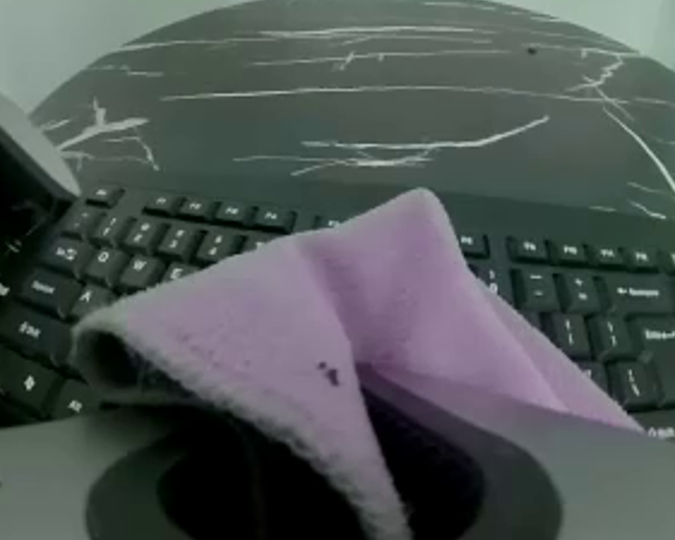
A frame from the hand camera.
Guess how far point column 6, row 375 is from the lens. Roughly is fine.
11 centimetres

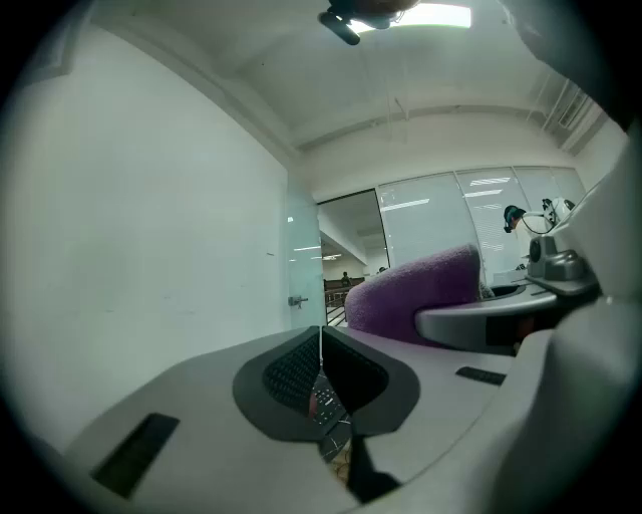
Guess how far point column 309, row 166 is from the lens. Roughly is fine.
260 centimetres

